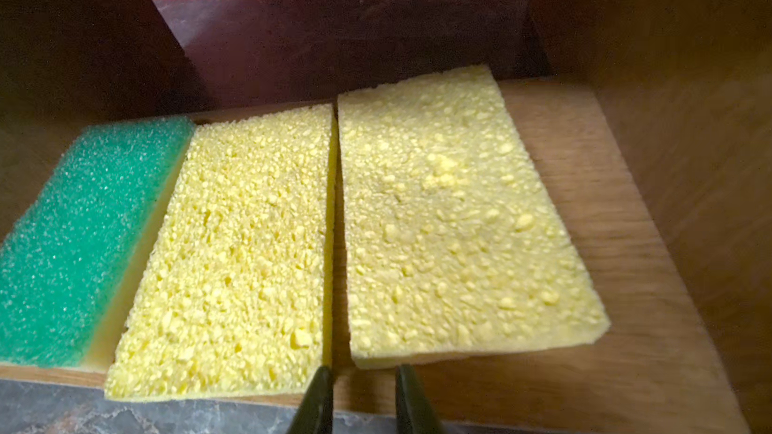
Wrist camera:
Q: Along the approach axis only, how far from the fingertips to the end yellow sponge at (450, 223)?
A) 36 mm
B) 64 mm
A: A)
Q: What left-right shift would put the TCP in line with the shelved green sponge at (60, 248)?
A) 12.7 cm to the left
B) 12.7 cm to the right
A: A)
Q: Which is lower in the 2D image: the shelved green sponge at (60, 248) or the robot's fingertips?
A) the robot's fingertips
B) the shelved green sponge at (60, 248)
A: A)
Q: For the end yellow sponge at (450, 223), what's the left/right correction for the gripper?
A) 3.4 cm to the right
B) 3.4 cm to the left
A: A)
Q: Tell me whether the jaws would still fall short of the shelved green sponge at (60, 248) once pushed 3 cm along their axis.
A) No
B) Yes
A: B)
